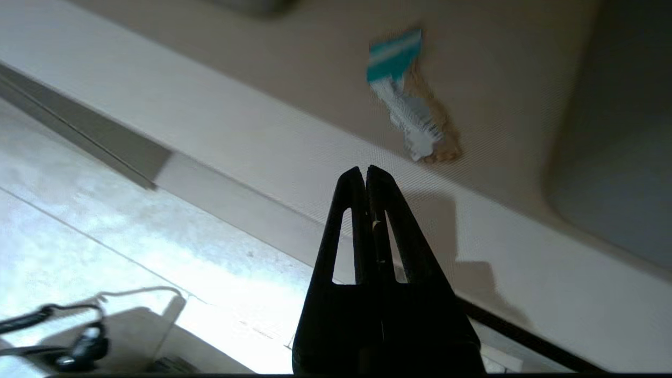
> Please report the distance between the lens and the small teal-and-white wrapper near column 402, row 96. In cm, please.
27.3 centimetres.
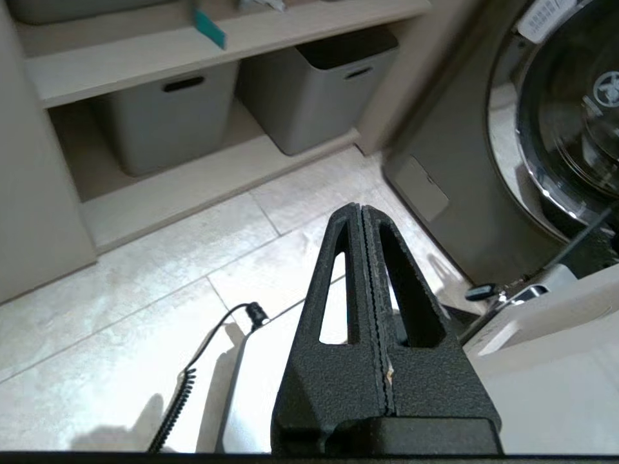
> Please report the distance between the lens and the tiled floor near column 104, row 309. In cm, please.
85.9 centimetres.
